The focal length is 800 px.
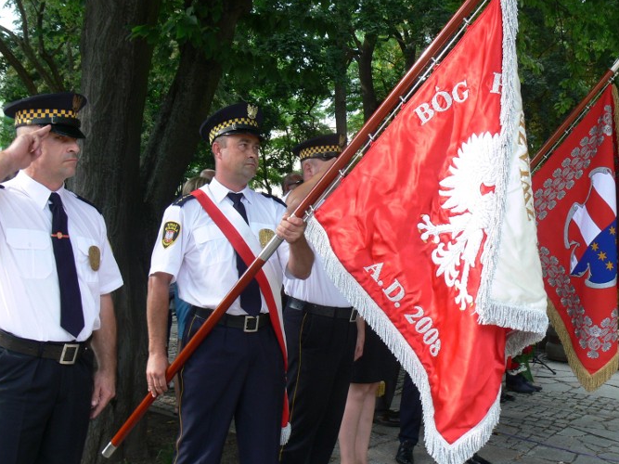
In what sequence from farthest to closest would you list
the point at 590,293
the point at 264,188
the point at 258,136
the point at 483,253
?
the point at 264,188 → the point at 590,293 → the point at 258,136 → the point at 483,253

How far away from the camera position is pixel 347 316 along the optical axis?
4.90m

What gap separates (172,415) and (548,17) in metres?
5.28

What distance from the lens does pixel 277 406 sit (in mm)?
3941

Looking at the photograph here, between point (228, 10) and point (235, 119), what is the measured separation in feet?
7.75

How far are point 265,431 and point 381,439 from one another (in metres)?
3.07

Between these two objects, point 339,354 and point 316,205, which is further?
point 339,354

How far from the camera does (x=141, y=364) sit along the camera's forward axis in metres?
5.94

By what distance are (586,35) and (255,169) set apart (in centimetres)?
532

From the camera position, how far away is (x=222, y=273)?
3.92 metres

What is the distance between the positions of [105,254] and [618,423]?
19.3 ft

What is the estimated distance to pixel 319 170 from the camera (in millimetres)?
5233

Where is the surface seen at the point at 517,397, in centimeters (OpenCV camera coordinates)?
(227, 181, 870)

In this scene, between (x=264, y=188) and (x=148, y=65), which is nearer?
(x=148, y=65)

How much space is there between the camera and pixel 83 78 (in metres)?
5.73

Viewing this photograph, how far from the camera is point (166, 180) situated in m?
6.14

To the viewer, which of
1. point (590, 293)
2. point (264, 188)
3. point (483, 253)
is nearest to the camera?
point (483, 253)

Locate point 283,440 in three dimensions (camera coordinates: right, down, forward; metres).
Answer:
(-0.13, 1.08, 4.17)

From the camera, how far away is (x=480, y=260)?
3.54 meters

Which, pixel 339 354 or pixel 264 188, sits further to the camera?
pixel 264 188

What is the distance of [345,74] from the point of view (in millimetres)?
16690

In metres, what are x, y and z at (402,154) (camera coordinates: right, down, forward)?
(0.45, -0.37, 3.83)

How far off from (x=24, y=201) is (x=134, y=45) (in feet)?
8.36
